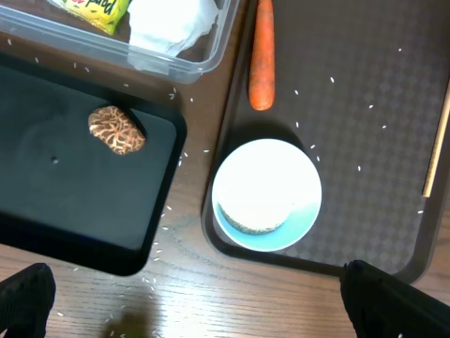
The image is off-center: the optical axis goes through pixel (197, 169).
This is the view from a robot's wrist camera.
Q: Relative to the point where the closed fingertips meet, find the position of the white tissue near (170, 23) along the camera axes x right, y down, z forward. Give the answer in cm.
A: (-3.0, -19.2, 23.4)
